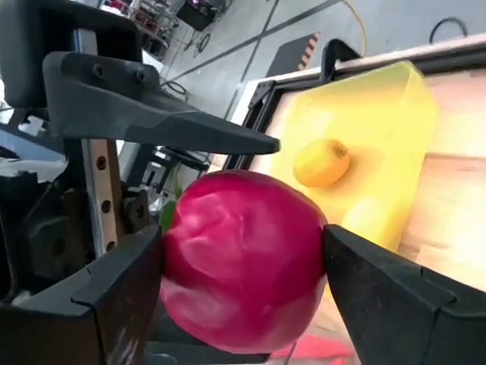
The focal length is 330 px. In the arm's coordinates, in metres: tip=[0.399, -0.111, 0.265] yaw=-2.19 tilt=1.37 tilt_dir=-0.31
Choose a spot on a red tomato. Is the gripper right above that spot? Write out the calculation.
Red tomato: pixel (241, 260)
Spot straight below the gripper: (243, 240)
Error right in the picture ≈ 0.005 m
Error up in the picture ≈ -0.012 m
Picture right, in the arm's axes = (cos(yaw), sin(yaw)) = (cos(-2.19), sin(-2.19)) = (-0.580, -0.814)
Picture up, in the arm's axes = (-sin(yaw), cos(yaw)) = (0.814, -0.580)
Move = error right * picture right + error up * picture up = 0.005 * (-0.580, -0.814) + (-0.012) * (0.814, -0.580) = (-0.013, 0.003) m
Goal = tip + move = (0.399, -0.111) + (-0.013, 0.003) = (0.386, -0.108) m
Length of the move = sqrt((-0.013)^2 + 0.003^2) = 0.013 m
Lined up (within 0.02 m)? 0.013 < 0.02, so yes
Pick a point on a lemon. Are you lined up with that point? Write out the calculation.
Lemon: pixel (322, 162)
Spot straight below the gripper: (243, 240)
Error right in the picture ≈ -0.074 m (as if seen from straight overhead; perspective puts the point's pixel right of the landing spot)
Error up in the picture ≈ 0.265 m
Picture right, in the arm's axes = (cos(yaw), sin(yaw)) = (cos(-2.19), sin(-2.19)) = (-0.580, -0.814)
Picture up, in the arm's axes = (-sin(yaw), cos(yaw)) = (0.814, -0.580)
Move = error right * picture right + error up * picture up = -0.074 * (-0.580, -0.814) + 0.265 * (0.814, -0.580) = (0.259, -0.093) m
Goal = tip + move = (0.399, -0.111) + (0.259, -0.093) = (0.658, -0.204) m
Length of the move = sqrt(0.259^2 + (-0.093)^2) = 0.275 m
Lined up (within 0.02 m)? 0.275 >= 0.02, so no
